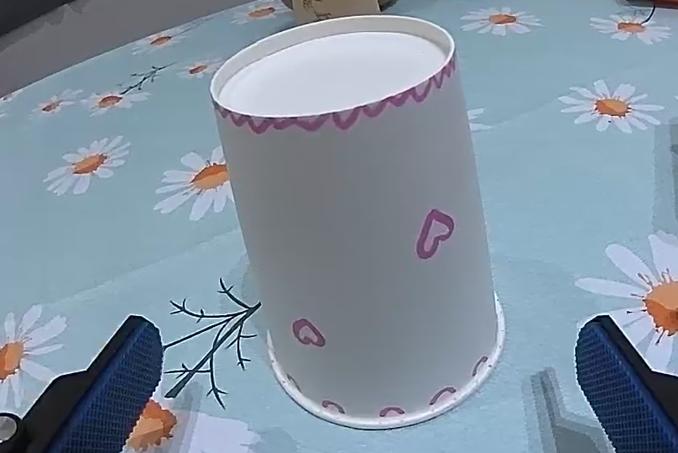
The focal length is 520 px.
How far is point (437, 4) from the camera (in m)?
0.419
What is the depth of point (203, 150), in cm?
27.2
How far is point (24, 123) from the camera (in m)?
0.365
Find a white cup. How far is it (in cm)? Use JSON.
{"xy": [360, 218], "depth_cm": 9.9}
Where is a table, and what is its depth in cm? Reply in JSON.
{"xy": [536, 150], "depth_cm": 22.4}
